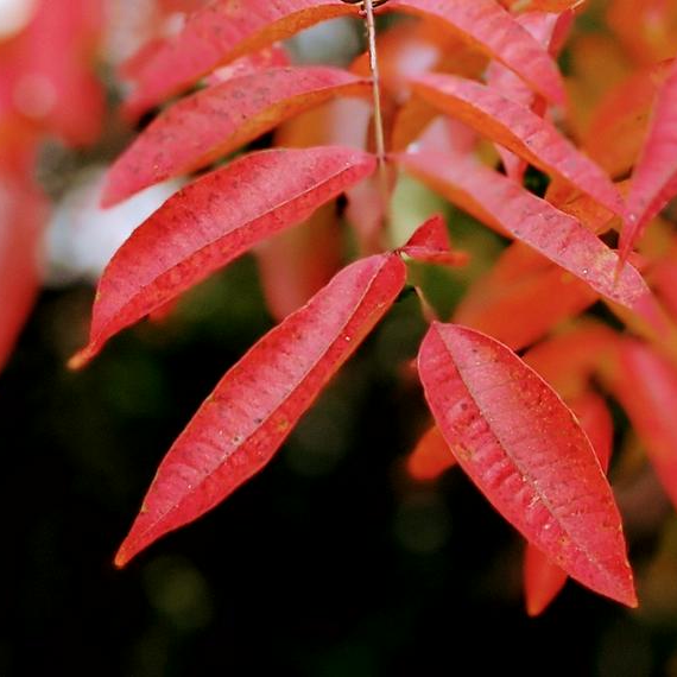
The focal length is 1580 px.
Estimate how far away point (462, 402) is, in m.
0.229
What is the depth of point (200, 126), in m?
0.260
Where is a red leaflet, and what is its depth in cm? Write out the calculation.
Pixel: (263, 399)
Endpoints: (115, 563), (393, 254)
Size in pixels = √((393 - 115)² + (563 - 254)²) = 416 px
Real size ≈ 6.0 cm
Distance = focal length · real size / size in pixels = 1580 · 6.0 / 416 = 22.8 cm
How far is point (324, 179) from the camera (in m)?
0.248
